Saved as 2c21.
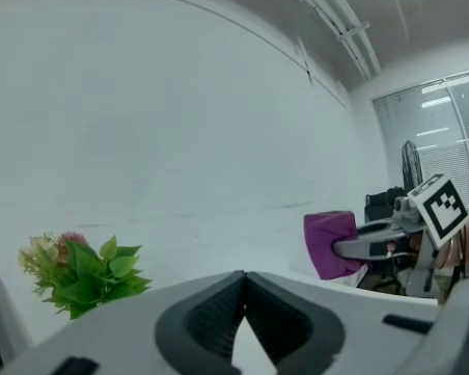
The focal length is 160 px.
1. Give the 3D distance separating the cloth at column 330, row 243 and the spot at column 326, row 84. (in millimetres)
1825 millimetres.
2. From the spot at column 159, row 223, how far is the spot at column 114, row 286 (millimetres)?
218 millimetres.
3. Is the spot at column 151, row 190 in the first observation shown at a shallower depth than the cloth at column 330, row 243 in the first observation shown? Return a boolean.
False
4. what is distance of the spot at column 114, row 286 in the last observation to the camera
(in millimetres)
201 millimetres.
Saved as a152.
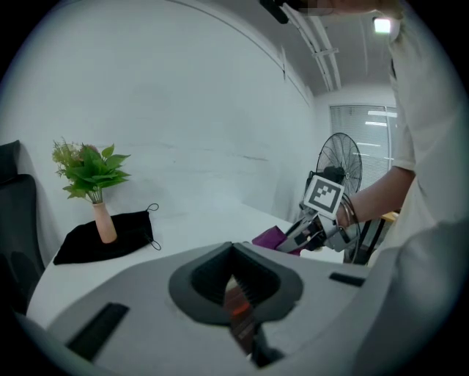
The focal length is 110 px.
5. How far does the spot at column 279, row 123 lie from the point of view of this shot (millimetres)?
879 millimetres.
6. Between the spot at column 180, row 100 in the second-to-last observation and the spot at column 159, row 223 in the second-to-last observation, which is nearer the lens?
The spot at column 159, row 223 in the second-to-last observation.
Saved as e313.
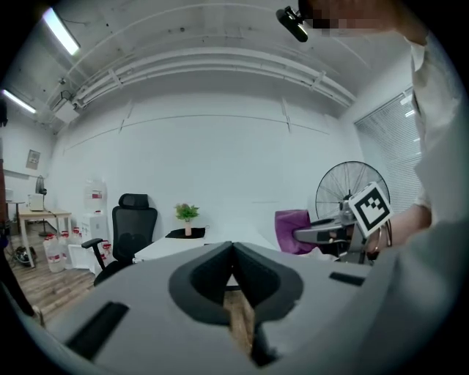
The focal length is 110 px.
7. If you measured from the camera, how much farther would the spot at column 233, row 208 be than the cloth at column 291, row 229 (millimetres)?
934 millimetres.
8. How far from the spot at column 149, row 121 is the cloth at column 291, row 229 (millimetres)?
1882 millimetres.
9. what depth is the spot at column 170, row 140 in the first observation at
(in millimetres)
455 millimetres.
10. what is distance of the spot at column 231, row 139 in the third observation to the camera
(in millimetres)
1241 millimetres.
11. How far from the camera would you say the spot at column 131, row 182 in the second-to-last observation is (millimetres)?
339 millimetres.
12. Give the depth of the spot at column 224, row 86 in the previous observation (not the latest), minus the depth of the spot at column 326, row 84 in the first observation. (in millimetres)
-831 millimetres.
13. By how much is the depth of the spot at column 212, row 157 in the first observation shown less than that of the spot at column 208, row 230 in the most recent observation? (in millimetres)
570 millimetres.
